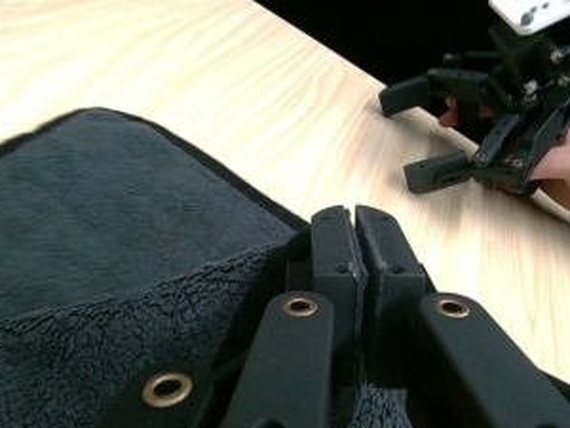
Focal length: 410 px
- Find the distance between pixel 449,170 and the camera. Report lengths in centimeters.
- approximately 26.0 cm
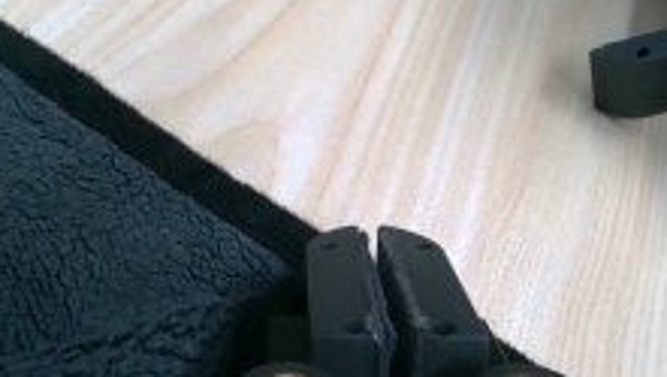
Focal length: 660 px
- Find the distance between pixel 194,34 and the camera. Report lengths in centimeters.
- approximately 14.5 cm
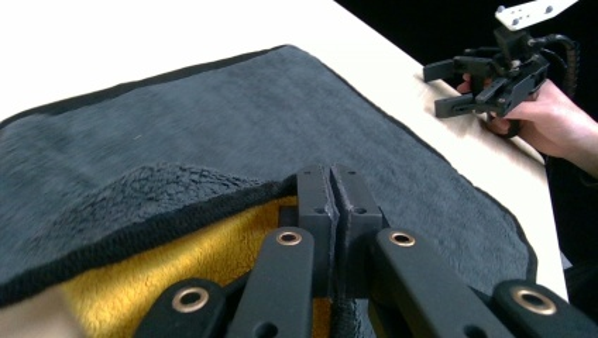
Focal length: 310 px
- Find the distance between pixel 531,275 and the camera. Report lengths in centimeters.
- approximately 24.2 cm
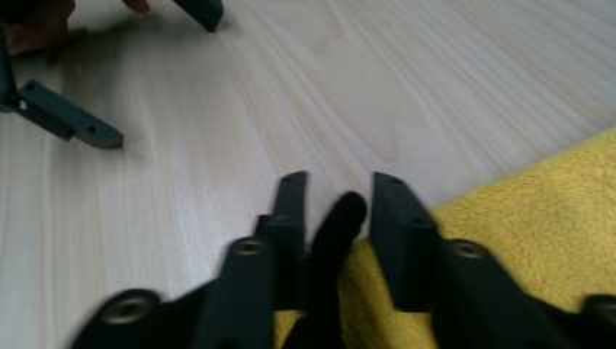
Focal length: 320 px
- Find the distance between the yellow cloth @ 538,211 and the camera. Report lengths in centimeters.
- approximately 10.5 cm
